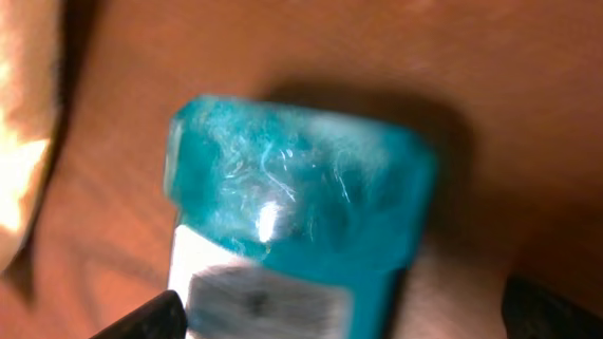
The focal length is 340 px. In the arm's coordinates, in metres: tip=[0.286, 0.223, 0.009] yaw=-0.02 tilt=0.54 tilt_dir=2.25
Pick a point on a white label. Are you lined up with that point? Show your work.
White label: pixel (264, 306)
Going straight down, the gripper lands at: (334, 314)
Error right in the picture ≈ -0.015 m
Error up in the picture ≈ 0.004 m
Picture right, in the arm's axes = (cos(yaw), sin(yaw)) = (cos(-0.02), sin(-0.02)) = (1.000, -0.020)
Picture up, in the arm's axes = (-sin(yaw), cos(yaw)) = (0.020, 1.000)
Move = error right × picture right + error up × picture up = -0.015 × (1.000, -0.020) + 0.004 × (0.020, 1.000) = (-0.015, 0.004) m
Goal = tip + move = (0.286, 0.223) + (-0.015, 0.004) = (0.271, 0.227) m
Distance to move = √((-0.015)² + 0.004²) = 0.016 m
Lined up (within 0.02 m)? 0.016 < 0.02, so yes
